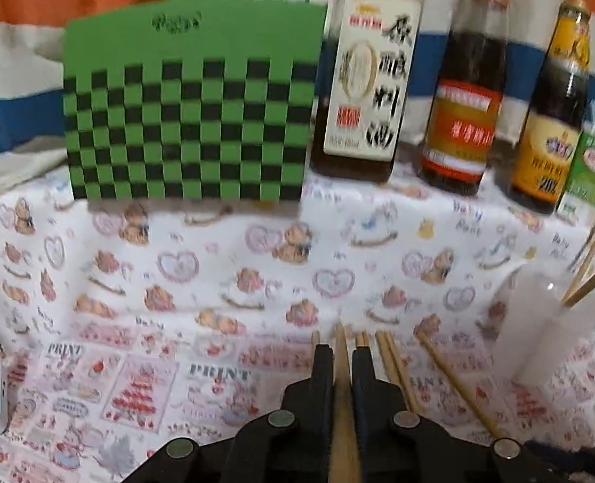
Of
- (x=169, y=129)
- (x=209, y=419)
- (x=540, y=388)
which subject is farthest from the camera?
(x=540, y=388)

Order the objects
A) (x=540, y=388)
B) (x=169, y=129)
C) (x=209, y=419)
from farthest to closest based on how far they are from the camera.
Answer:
1. (x=540, y=388)
2. (x=209, y=419)
3. (x=169, y=129)

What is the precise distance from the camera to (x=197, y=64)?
168 mm

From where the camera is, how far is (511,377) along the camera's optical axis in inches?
9.94

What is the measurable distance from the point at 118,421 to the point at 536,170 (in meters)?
0.432

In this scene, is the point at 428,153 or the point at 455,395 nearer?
the point at 455,395

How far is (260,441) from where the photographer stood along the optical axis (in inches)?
2.65

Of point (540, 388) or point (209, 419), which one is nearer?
point (209, 419)

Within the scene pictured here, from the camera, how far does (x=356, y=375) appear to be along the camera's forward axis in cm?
9.7

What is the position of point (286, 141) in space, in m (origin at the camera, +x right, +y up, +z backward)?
(-0.008, 0.062, -0.196)

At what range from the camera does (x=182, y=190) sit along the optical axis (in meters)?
0.209

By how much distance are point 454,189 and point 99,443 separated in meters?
0.363

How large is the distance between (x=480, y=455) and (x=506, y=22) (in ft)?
1.085

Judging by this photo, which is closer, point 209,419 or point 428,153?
point 209,419

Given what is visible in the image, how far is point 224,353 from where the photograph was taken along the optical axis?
276mm

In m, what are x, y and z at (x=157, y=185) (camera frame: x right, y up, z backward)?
(-0.095, 0.039, -0.206)

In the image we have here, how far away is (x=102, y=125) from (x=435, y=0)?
0.918 ft

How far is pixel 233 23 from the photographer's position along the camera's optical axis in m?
0.156

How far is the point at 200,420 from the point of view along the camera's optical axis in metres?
0.211

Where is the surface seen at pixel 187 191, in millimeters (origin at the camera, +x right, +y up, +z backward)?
(-74, 34, -210)

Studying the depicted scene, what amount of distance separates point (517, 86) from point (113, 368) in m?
0.466

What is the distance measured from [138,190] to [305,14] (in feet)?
0.503

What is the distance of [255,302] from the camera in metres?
0.283
